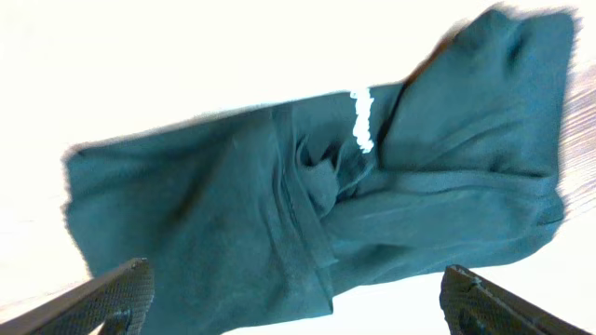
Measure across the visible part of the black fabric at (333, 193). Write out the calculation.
Physical span ≈ 42.4 cm
Endpoints: (96, 274), (561, 116)
Apparent span = √((561 - 96)² + (274 - 116)²) = 491 px
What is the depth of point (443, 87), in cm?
24.4
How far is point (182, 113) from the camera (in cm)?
23.1
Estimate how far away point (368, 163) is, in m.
0.239
